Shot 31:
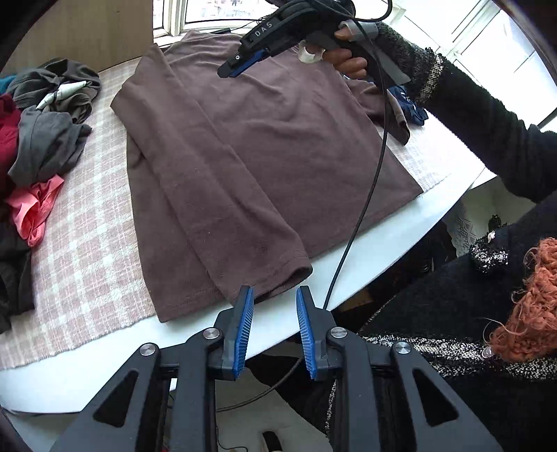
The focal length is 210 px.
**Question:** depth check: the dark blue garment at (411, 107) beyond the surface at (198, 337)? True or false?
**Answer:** true

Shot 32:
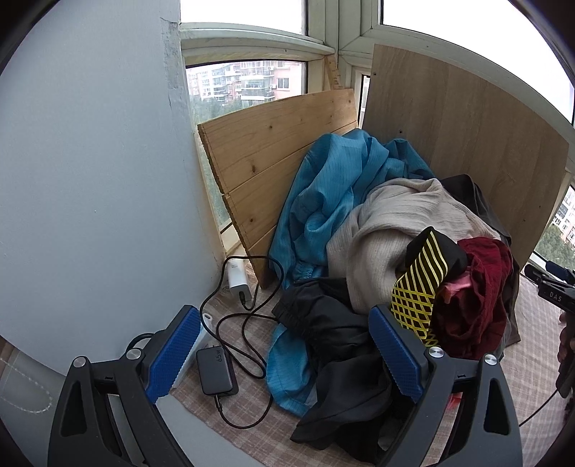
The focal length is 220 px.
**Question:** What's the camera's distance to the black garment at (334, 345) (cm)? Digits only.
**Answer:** 20.7

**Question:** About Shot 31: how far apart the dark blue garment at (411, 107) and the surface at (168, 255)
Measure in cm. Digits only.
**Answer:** 63.4

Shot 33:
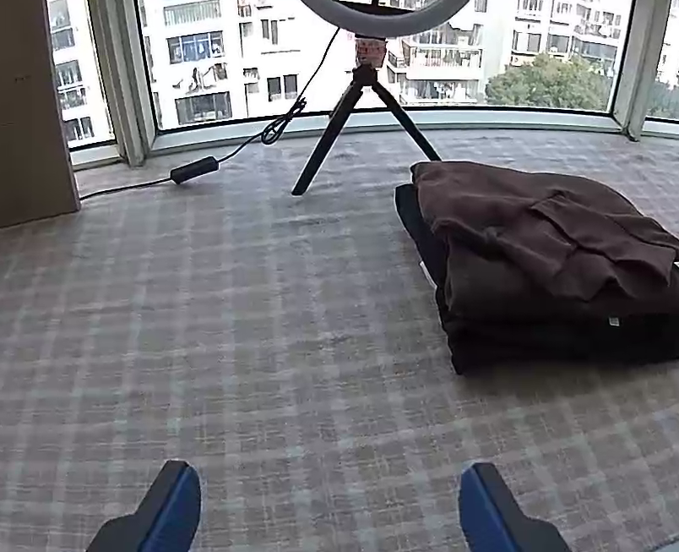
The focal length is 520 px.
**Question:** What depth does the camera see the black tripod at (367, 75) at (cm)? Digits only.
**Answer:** 62.9

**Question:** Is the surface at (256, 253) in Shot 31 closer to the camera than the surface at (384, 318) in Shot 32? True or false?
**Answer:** false

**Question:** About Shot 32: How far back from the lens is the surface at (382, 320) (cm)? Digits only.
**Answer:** 9.2

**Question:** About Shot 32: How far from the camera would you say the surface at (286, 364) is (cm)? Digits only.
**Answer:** 24.7

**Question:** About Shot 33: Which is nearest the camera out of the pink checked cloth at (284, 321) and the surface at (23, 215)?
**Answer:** pink checked cloth at (284, 321)

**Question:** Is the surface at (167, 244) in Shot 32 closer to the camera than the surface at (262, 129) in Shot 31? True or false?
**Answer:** true

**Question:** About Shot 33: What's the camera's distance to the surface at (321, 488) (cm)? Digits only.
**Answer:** 35.2

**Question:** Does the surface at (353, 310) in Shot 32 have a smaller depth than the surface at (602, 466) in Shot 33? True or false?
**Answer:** true

